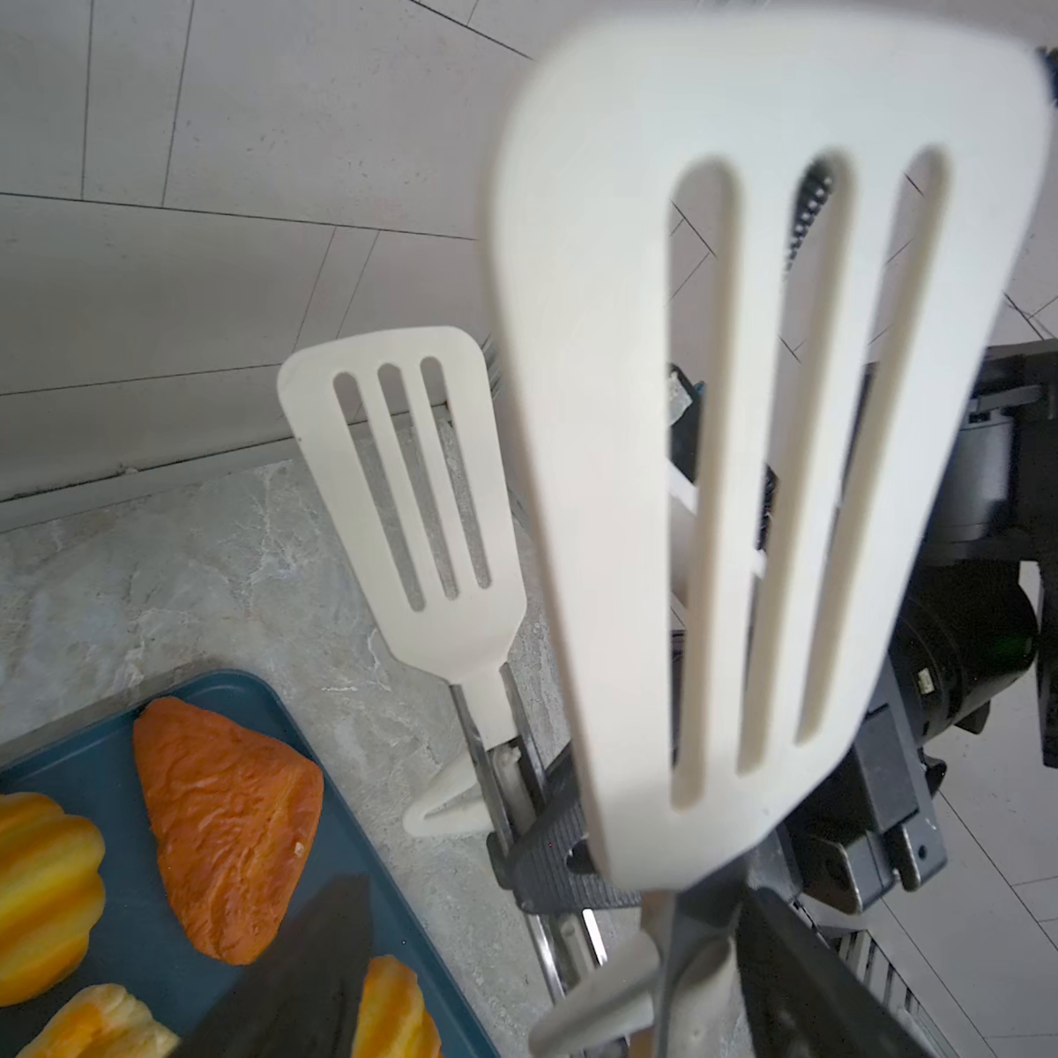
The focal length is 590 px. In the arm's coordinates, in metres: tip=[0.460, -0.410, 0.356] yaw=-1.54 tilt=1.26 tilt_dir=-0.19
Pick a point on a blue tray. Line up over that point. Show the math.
Blue tray: at (140, 957)
Going straight down, the gripper lands at: (551, 905)
Gap right in the picture ≈ -0.034 m
Gap up in the picture ≈ 0.039 m (measured parallel to the ground, though from here the point appears below the landing spot)
Picture right, in the arm's axes = (cos(yaw), sin(yaw)) = (cos(-1.54), sin(-1.54)) = (0.031, -1.000)
Picture up, in the arm's axes = (-sin(yaw), cos(yaw)) = (1.000, 0.031)
Move = gap right * picture right + gap up * picture up = -0.034 * (0.031, -1.000) + 0.039 * (1.000, 0.031) = (0.038, 0.035) m
Target = tip + move = (0.460, -0.410) + (0.038, 0.035) = (0.498, -0.375) m
Distance to move = sqrt(0.038^2 + 0.035^2) = 0.052 m
Lined up to begin with (within 0.02 m)? 0.052 >= 0.02, so no
